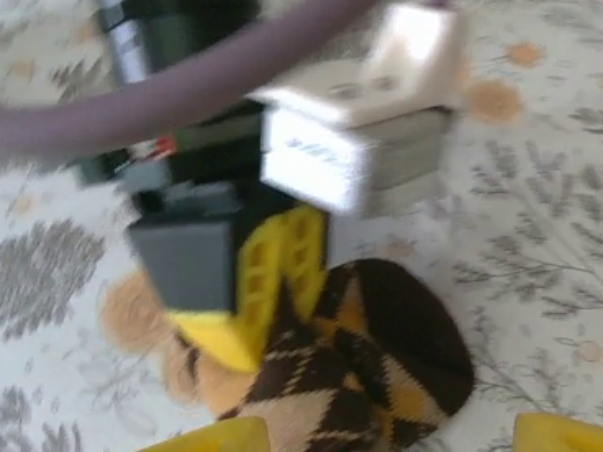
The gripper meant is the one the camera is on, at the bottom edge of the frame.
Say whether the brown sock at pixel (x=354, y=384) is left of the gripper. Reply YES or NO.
YES

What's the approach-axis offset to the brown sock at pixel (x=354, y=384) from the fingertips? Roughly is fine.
12 cm.

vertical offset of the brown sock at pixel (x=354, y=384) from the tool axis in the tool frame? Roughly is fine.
Down by 9 cm.

